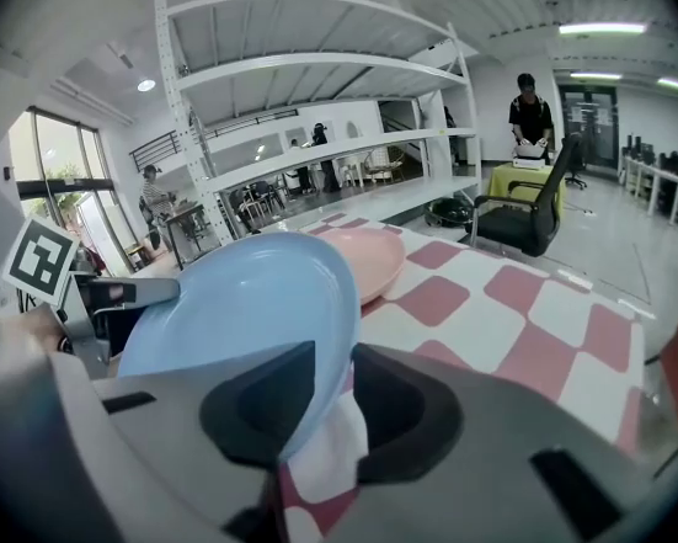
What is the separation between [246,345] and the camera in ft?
0.493

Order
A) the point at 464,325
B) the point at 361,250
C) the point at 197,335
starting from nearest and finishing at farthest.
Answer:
1. the point at 197,335
2. the point at 464,325
3. the point at 361,250

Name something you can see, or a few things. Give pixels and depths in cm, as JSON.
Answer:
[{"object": "blue plate", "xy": [245, 308], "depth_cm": 17.0}]

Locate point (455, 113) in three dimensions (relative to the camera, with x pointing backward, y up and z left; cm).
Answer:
(-331.9, 391.5, -301.9)

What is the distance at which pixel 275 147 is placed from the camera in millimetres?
5092

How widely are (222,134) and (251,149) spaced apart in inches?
41.90

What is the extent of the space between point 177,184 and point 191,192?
0.522 metres

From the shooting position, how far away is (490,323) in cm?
16.7

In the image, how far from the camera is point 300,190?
17.354ft

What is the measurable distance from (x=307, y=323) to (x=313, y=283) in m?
0.034

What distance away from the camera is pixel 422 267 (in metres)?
0.278

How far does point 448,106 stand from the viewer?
3.335 meters

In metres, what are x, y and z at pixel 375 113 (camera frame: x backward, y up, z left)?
(-2.860, 3.039, -0.743)

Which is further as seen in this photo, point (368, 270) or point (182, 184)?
point (182, 184)

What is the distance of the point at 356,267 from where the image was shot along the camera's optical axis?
1.059 ft

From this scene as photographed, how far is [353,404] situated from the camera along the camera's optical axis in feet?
0.477

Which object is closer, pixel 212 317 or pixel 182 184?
pixel 212 317

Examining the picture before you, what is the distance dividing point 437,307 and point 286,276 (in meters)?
0.177
